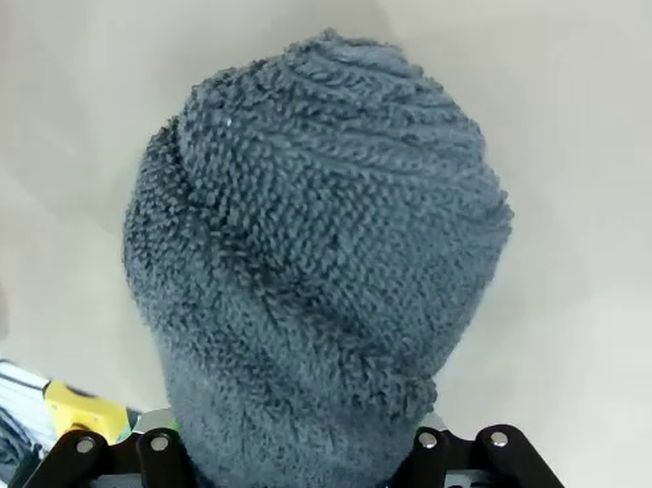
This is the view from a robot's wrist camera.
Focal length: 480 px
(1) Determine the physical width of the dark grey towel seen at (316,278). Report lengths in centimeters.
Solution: 7.4 cm
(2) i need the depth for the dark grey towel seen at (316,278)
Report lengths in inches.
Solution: 3.3 in
